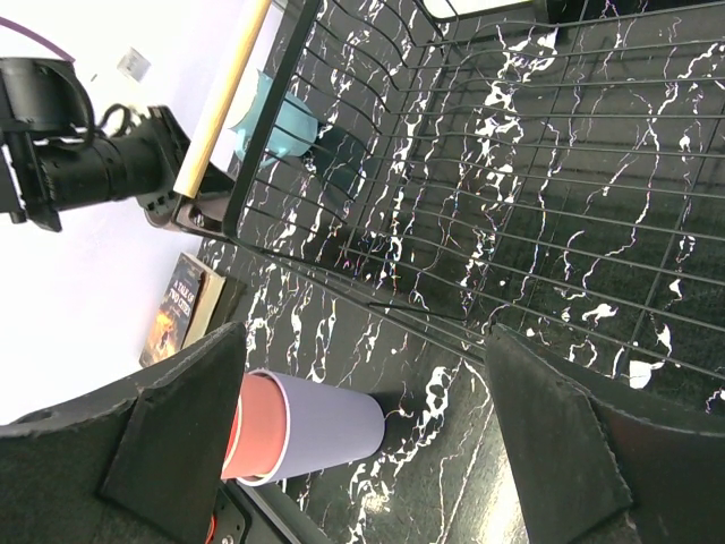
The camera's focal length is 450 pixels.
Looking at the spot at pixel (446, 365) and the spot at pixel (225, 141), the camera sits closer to the spot at pixel (446, 365).
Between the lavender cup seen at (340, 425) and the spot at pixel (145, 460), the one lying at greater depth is the lavender cup seen at (340, 425).
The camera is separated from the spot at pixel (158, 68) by 69 cm.
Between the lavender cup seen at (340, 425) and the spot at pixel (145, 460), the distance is 30 cm.
